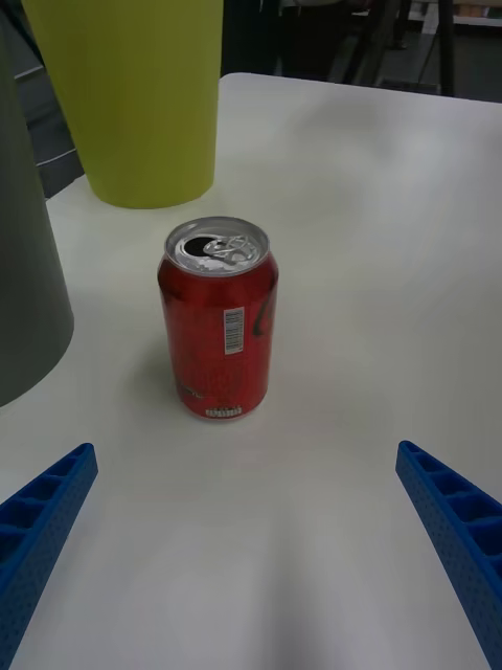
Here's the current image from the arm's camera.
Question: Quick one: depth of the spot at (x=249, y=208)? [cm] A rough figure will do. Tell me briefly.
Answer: Close to 49 centimeters.

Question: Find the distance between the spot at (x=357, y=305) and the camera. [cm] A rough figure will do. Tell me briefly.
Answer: Its depth is about 38 centimeters.

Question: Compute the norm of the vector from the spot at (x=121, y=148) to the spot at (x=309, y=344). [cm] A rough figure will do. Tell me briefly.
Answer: ~29 centimeters

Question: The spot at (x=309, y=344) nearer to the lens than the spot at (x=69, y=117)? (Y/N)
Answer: Y

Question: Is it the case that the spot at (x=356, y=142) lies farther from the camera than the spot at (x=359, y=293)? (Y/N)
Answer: Y

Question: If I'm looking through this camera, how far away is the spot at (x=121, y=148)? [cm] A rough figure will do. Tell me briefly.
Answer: Estimated at 43 centimeters.

